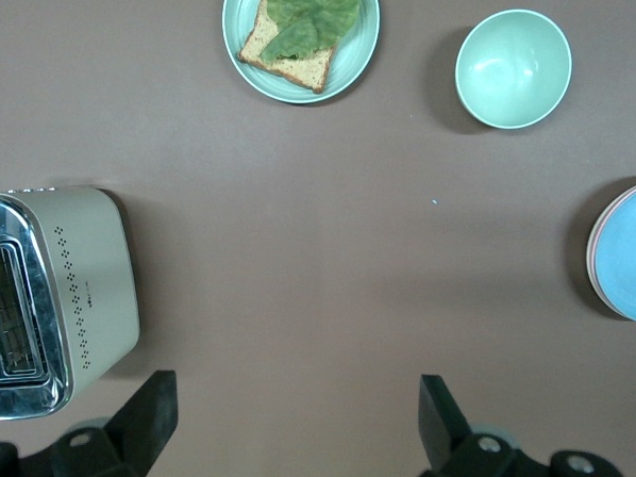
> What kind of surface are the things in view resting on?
A plain greyish-brown surface
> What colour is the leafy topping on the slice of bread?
The leafy topping is green.
> what depth is the spot at [590, 247] at
52.6 centimetres
> Determine the distance from the spot at [590, 247] to the surface at [274, 80].
46.6 centimetres
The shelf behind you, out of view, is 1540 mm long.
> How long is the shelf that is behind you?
The shelf behind you is 1540 mm long.
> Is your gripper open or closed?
Your gripper is open, with its two fingers spread well apart.
